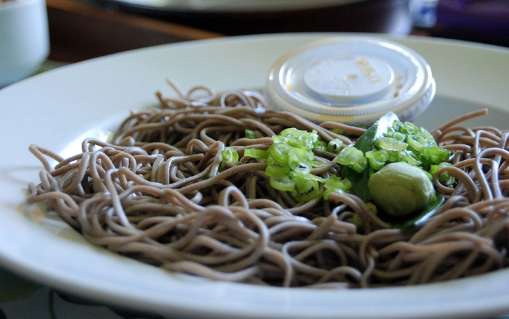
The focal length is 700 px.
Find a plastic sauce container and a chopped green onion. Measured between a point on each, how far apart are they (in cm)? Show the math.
Plastic sauce container: pixel (351, 80), depth ≈ 29.0 cm
Chopped green onion: pixel (391, 143), depth ≈ 24.1 cm
Difference across the image ≈ 2.8 cm
Depth difference = 29.0 - 24.1 = 4.9 cm
Distance = √(difference across the image² + depth difference²) = √(2.8² + 4.9²) = 5.6 cm
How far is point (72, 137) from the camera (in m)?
0.289
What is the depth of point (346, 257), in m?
0.221
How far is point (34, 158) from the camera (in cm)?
26.8
